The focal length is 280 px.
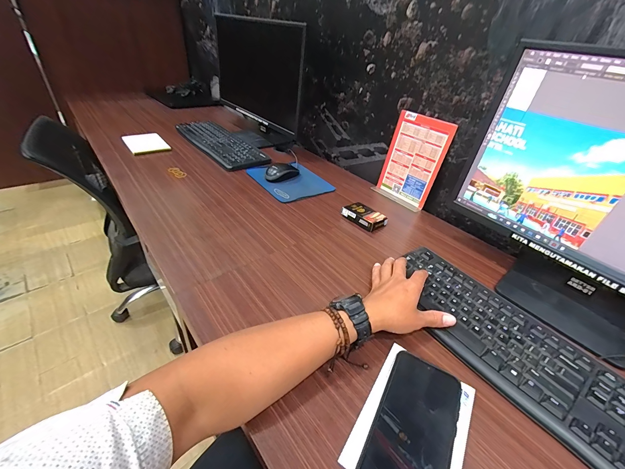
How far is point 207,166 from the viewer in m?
0.823

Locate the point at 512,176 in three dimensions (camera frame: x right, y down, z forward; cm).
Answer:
(34.8, -10.1, 48.2)

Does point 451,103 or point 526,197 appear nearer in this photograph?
point 526,197

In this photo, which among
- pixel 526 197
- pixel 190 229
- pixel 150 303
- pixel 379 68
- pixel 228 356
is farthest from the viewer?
pixel 150 303

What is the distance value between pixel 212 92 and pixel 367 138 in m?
1.146

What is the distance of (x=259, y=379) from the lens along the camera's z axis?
0.934ft

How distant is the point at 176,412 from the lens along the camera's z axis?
0.844ft

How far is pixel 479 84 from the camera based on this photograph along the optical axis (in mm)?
569

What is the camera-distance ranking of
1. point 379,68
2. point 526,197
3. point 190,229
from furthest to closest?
point 379,68
point 190,229
point 526,197

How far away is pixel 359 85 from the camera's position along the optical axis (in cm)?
79.5

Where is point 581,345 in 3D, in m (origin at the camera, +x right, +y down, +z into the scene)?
(0.399, 0.164, 0.411)

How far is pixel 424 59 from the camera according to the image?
2.091 feet

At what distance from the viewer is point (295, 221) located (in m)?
0.619

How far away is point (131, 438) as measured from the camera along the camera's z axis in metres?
0.215

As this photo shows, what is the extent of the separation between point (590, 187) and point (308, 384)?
19.34 inches

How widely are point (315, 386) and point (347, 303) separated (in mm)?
106

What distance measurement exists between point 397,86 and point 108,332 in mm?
1452

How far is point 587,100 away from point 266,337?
53.8 centimetres

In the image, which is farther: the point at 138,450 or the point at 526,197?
the point at 526,197

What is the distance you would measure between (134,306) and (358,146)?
4.105 feet

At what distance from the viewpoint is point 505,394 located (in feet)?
1.146

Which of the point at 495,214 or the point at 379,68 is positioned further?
the point at 379,68

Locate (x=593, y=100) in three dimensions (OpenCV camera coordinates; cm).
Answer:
(39.1, -18.6, 38.5)
